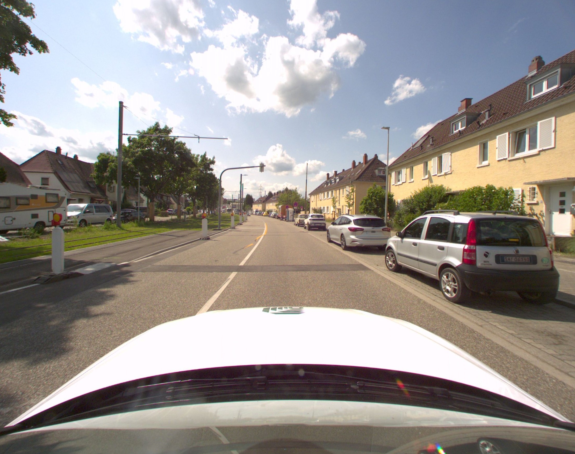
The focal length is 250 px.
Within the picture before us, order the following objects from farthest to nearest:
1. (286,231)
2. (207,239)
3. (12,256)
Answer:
(286,231) → (207,239) → (12,256)

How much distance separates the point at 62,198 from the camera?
1632 cm

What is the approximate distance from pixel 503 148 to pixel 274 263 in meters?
13.9

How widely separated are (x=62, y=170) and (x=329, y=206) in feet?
143

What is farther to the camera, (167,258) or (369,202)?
(369,202)

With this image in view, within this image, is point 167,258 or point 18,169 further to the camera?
point 18,169

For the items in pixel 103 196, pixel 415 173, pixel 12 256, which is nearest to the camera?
pixel 12 256

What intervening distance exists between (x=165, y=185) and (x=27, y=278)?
30.2 meters

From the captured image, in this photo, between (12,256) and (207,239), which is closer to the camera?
(12,256)

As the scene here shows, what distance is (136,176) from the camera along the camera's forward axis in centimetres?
2670

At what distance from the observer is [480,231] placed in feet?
16.9

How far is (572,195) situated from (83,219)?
28.5 metres

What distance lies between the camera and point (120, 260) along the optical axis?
8.00m

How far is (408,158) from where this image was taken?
2223cm

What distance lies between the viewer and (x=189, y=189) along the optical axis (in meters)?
42.4

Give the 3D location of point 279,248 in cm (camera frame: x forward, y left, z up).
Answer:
(1106, 36, -89)

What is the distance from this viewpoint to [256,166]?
21.9m

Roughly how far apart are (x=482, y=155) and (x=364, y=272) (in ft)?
45.0

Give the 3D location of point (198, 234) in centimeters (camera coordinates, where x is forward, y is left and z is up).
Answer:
(1694, 609, -50)

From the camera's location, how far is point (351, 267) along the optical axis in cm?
726

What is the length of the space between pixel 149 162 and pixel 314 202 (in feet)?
136

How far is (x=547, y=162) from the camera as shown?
11265 mm

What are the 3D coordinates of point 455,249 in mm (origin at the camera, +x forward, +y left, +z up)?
(4340, -2819, -359)
